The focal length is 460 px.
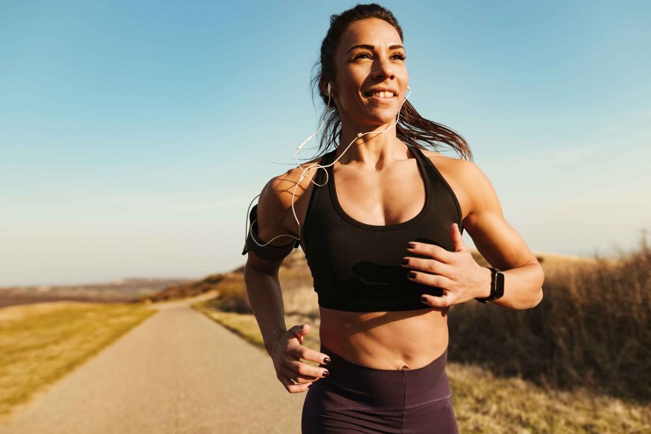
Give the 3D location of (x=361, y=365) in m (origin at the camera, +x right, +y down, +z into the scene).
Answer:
(0.14, 0.58, 1.76)

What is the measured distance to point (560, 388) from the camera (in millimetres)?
7288

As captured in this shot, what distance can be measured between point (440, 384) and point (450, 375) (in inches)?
224

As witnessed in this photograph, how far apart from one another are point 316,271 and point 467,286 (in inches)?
22.7

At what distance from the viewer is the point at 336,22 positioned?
7.08 feet

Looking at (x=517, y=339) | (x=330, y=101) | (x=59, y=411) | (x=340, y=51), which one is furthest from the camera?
(x=517, y=339)

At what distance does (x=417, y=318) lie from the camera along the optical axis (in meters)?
1.73

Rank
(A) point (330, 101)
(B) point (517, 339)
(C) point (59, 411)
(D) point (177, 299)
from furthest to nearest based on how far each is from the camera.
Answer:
(D) point (177, 299) > (B) point (517, 339) > (C) point (59, 411) > (A) point (330, 101)

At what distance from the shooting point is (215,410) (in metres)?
6.45

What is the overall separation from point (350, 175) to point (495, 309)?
32.2ft

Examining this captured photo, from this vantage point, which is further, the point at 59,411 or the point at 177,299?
the point at 177,299

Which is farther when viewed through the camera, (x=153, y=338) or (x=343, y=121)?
(x=153, y=338)

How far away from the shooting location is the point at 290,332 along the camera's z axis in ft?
5.65

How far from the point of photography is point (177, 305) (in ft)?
128

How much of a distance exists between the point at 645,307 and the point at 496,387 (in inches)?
141

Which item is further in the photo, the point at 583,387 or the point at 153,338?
the point at 153,338

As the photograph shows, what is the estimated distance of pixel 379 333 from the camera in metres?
1.73

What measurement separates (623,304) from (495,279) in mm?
8241

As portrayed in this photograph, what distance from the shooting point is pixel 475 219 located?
1.82 m

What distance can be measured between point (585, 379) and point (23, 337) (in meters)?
18.2

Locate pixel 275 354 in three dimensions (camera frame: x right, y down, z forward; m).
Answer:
(-0.19, 0.53, 1.76)

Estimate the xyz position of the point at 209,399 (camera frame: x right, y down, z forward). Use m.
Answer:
(-1.77, 2.80, 7.01)

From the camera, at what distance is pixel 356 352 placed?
1.77 m
